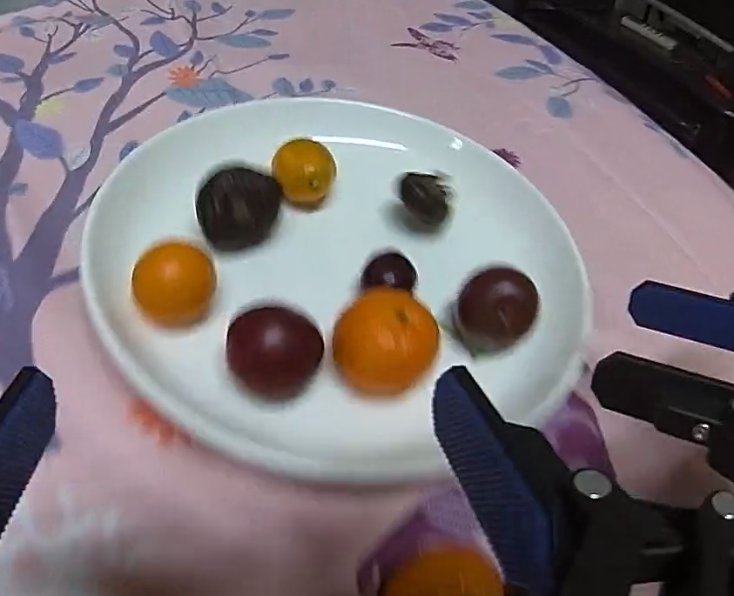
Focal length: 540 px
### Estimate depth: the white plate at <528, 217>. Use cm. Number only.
31.0

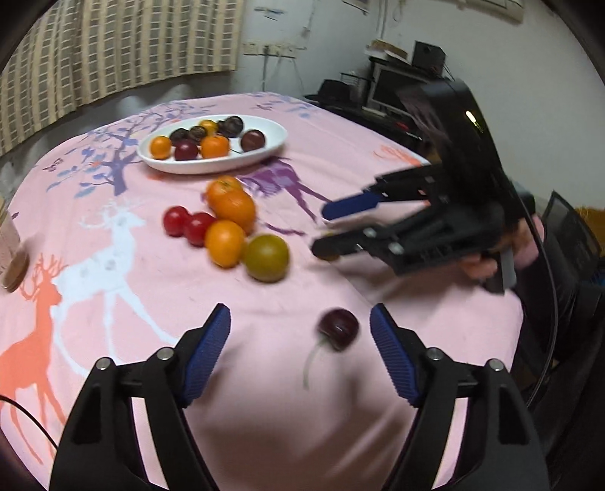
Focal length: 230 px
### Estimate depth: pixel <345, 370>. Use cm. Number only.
14.1

